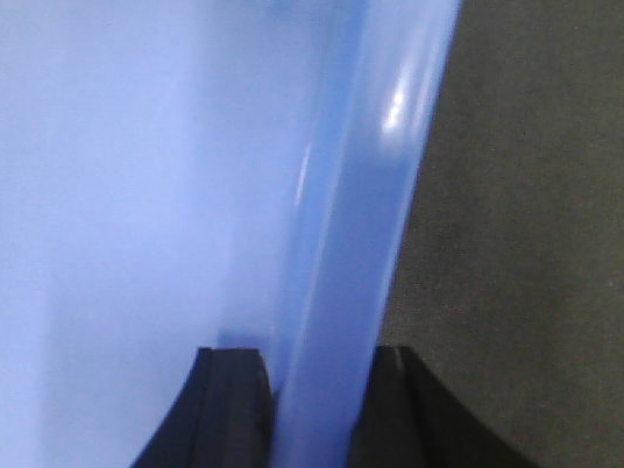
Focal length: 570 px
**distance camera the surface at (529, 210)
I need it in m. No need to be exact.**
~0.34 metres

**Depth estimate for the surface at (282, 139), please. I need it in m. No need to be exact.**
~0.14 metres

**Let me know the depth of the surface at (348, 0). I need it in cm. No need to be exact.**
~14 centimetres

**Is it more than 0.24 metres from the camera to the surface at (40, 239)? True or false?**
False

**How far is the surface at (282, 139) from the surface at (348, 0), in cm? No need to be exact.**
~4 centimetres

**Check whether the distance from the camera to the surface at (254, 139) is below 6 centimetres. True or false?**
False

